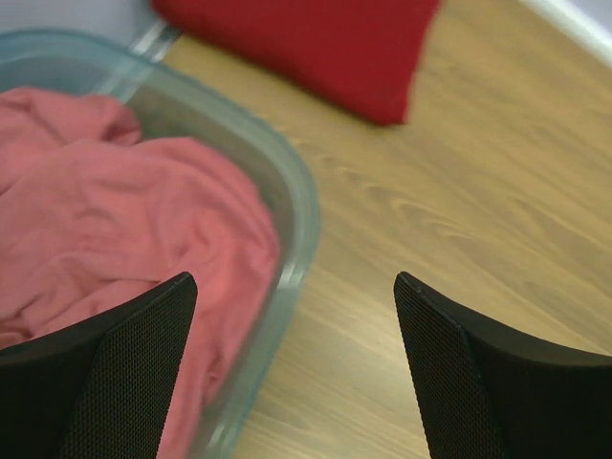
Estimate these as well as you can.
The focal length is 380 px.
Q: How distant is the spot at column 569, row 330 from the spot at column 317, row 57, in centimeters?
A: Approximately 37 cm
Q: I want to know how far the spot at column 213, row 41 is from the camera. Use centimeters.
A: Approximately 33 cm
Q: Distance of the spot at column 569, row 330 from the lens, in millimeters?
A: Approximately 378 mm
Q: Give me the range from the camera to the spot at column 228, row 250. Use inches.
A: Approximately 11 in
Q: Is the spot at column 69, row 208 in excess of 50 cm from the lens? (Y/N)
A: N
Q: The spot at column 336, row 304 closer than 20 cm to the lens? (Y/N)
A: N
